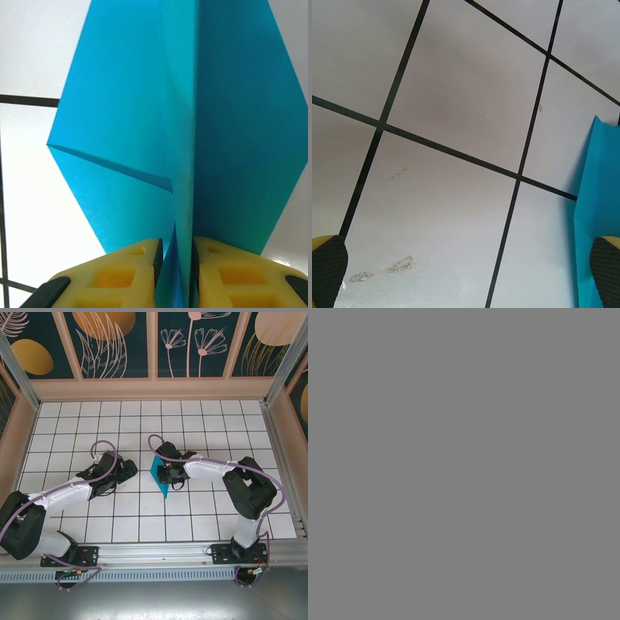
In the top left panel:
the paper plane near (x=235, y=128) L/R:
right
